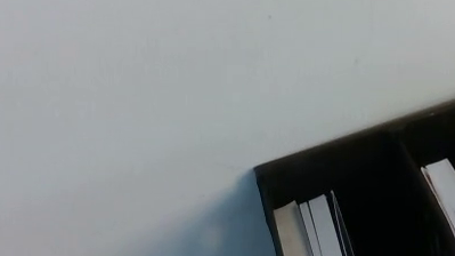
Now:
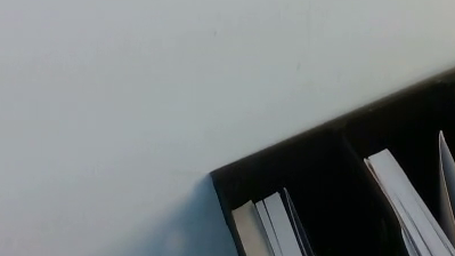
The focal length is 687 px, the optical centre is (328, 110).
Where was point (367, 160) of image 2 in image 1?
[425, 169]
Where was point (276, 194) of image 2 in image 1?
[322, 197]
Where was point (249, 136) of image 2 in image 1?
[298, 132]
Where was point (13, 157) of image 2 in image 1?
[47, 133]
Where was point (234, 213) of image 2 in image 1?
[276, 213]
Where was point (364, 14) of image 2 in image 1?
[435, 8]
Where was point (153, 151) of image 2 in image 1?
[195, 139]
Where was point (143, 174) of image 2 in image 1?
[183, 163]
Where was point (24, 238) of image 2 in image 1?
[54, 220]
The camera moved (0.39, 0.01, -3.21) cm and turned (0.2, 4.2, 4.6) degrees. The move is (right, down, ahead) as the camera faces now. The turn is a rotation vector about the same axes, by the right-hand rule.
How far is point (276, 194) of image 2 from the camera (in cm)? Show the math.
In image 1: (322, 197)
Lens distortion: small
Corrected for the turn = (322, 197) rotated by (-0.2, -4.2, -4.6) degrees = (279, 202)
Parallax in y = 202 - 194 = 8 px, too small to triangulate
Depth: about 41.6 cm
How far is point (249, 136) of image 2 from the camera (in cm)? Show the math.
In image 1: (298, 132)
Lens distortion: small
Corrected for the turn = (298, 132) rotated by (-0.2, -4.2, -4.6) degrees = (249, 139)
Parallax in y = 139 - 136 = 3 px, too small to triangulate
Depth: about 39.8 cm
